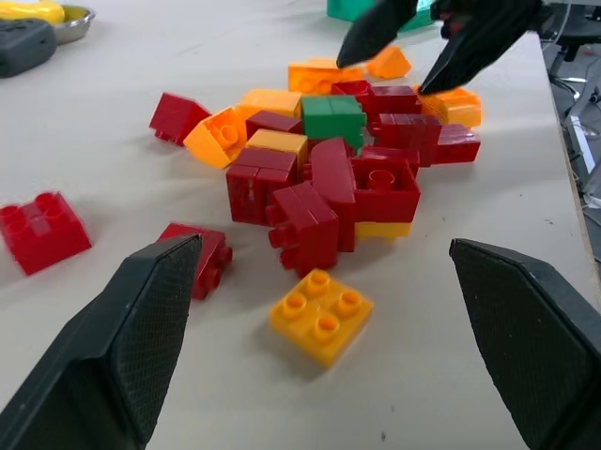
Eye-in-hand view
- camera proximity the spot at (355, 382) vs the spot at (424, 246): The spot at (355, 382).
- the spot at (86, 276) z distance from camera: 17.9 cm.
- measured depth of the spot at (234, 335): 15.5 cm.
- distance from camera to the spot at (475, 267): 9.2 cm.
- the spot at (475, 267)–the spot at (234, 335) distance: 10.2 cm.
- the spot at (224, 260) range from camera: 17.7 cm.
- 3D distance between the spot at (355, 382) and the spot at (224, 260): 8.1 cm.
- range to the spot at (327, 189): 17.4 cm.
